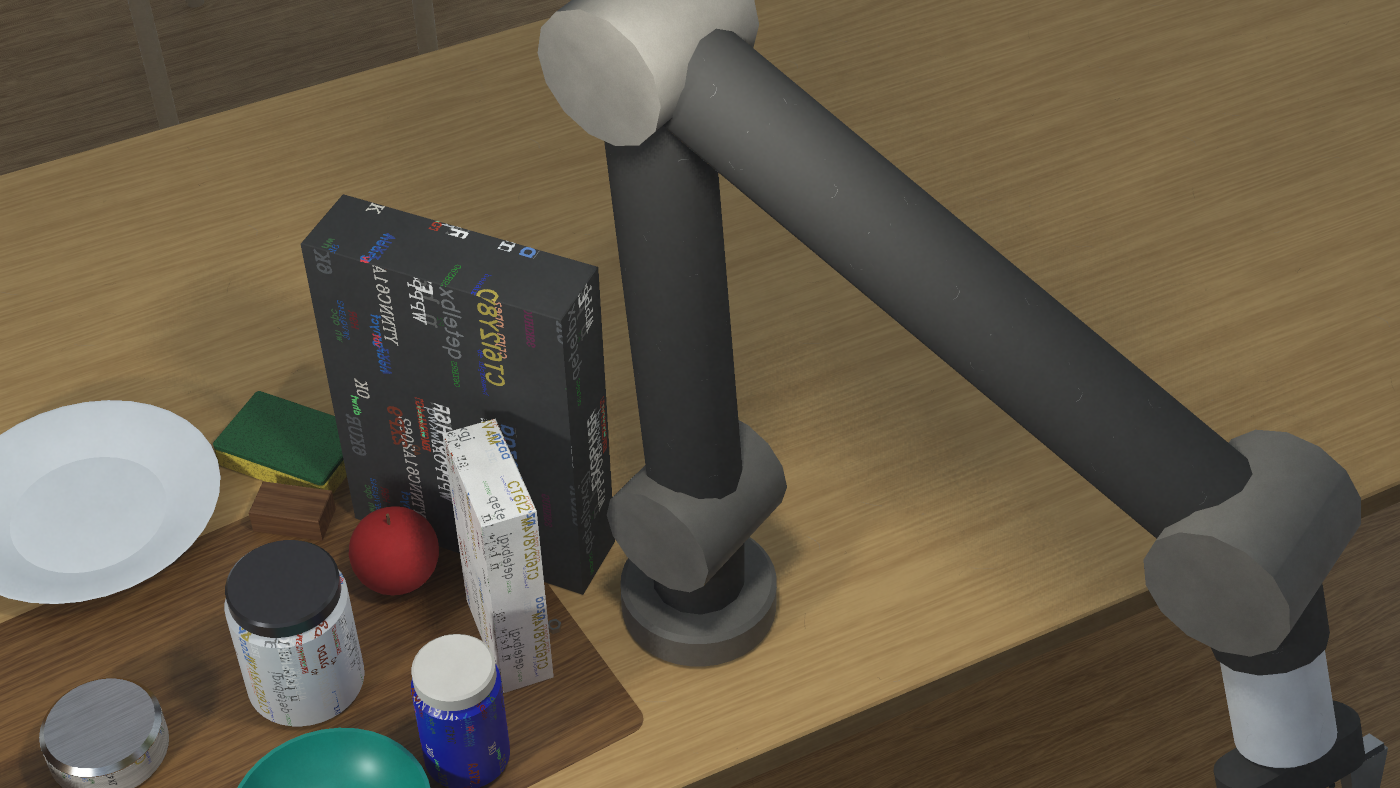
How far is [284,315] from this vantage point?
5.794ft

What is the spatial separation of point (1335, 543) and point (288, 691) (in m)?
0.72

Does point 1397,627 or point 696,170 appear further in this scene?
point 1397,627

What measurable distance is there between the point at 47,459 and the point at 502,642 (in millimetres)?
455

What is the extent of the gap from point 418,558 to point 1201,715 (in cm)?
106.1

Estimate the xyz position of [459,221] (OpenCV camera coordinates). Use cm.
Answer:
(-22.1, -15.9, 185.2)

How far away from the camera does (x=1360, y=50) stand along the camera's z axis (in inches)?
79.69

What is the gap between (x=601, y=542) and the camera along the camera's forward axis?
154.8 centimetres

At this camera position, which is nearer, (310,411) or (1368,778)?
(1368,778)

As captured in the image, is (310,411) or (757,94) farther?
(310,411)

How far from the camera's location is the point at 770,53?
2.03 m

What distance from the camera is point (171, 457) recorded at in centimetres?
163.3

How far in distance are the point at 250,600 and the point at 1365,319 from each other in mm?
980

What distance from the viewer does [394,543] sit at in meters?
1.50

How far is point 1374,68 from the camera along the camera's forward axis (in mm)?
2003

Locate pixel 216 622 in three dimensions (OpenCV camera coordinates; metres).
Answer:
(-0.367, 0.173, 1.528)

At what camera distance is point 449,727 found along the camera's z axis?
1361mm
